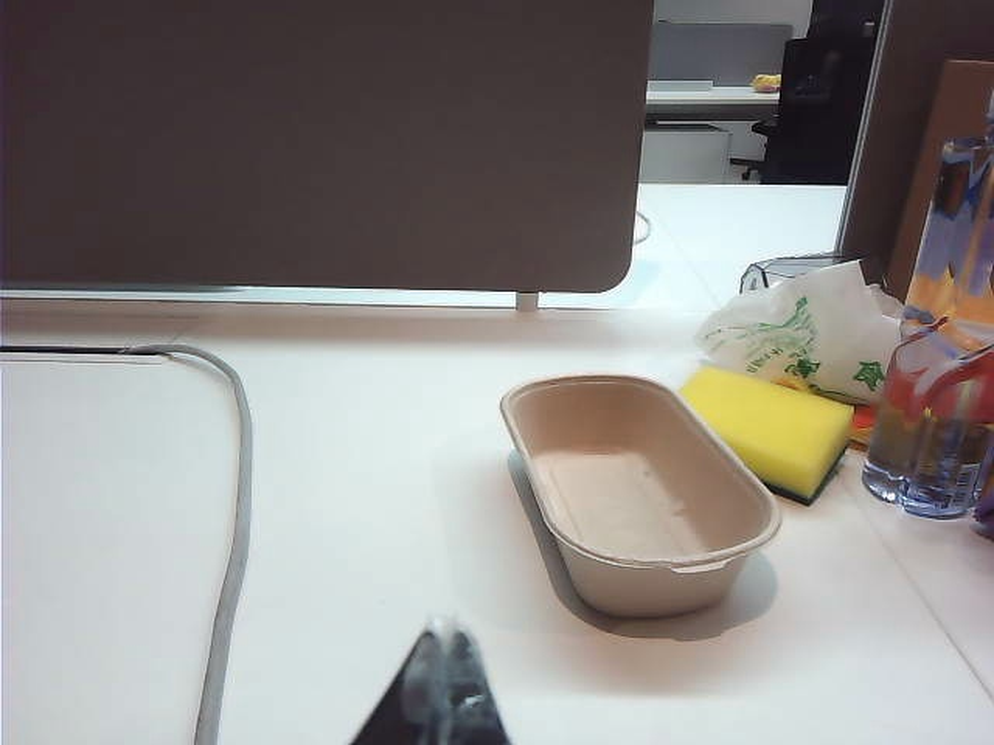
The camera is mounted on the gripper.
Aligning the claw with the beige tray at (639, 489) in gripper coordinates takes 8.2 centimetres right and 19.5 centimetres down.
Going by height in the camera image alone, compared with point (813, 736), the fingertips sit higher.
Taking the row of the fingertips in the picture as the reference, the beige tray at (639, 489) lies above it.
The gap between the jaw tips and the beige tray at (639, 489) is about 33.2 centimetres.
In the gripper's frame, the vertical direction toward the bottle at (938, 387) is down.
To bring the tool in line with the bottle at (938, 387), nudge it right.
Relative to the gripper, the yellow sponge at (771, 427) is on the right.
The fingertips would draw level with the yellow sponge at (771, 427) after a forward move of 28.1 centimetres.
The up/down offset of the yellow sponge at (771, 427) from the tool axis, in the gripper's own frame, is 16.6 centimetres down.
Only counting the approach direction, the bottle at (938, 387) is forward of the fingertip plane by 25.6 centimetres.
